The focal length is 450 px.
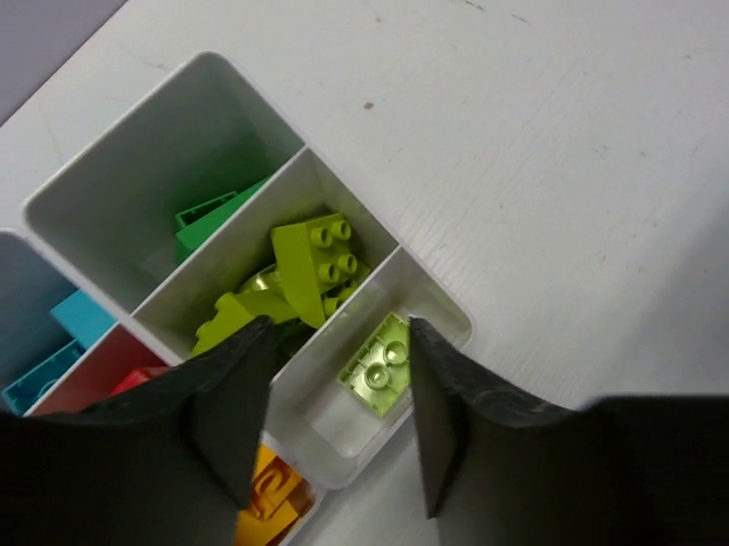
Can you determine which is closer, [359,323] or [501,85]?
[359,323]

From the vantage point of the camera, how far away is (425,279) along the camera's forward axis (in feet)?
0.642

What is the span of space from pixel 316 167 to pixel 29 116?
278 millimetres

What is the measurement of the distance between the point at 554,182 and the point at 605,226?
41 mm

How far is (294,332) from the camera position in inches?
8.18

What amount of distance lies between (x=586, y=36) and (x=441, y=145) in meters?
0.132

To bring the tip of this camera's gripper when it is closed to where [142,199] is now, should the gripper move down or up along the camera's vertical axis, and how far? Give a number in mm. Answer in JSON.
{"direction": "up", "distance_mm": 50}

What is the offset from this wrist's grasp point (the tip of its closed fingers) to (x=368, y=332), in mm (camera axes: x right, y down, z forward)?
(12, 14, 98)

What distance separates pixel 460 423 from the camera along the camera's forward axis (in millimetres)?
71

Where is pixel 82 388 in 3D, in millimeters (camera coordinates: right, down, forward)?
(-105, 43, 170)

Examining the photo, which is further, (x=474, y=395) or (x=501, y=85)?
(x=501, y=85)

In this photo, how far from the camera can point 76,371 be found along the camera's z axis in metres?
0.161

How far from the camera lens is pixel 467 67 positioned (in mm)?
310

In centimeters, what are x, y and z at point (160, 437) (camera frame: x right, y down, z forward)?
(-2.8, 2.3, 6.3)

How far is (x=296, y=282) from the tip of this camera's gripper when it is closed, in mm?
53

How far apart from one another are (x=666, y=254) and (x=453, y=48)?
19.6 centimetres

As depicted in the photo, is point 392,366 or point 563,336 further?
point 563,336

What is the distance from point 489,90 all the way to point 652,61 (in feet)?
0.365

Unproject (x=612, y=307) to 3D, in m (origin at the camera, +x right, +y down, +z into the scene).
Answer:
(0.150, 0.018, 0.260)

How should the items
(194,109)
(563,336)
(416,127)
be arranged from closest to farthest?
(194,109) → (563,336) → (416,127)

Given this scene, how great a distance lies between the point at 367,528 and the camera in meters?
0.241

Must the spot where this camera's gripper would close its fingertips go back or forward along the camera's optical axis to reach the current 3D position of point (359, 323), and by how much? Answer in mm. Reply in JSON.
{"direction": "forward", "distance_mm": 67}

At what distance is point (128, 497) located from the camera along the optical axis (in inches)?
2.30

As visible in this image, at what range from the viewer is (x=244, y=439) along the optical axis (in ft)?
0.356

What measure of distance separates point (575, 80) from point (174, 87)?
263mm

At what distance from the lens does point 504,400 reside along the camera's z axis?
0.078 m

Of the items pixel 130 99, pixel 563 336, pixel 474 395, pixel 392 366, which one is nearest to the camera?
pixel 474 395
